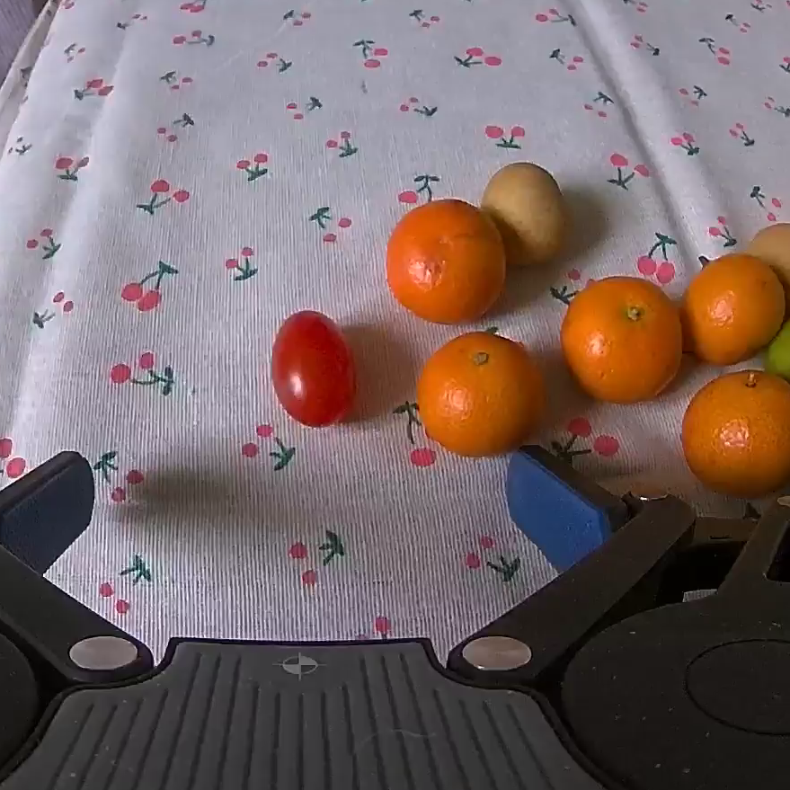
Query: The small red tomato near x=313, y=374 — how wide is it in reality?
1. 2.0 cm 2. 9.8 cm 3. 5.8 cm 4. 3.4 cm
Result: 1
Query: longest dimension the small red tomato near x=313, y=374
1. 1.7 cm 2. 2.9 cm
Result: 2
